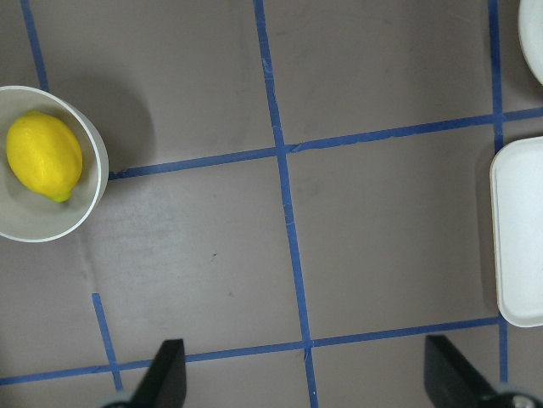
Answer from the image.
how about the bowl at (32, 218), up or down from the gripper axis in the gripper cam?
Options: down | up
up

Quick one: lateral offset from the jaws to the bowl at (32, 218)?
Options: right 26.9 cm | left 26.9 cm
left 26.9 cm

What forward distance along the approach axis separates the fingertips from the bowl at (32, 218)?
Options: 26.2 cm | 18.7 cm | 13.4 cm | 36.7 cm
26.2 cm

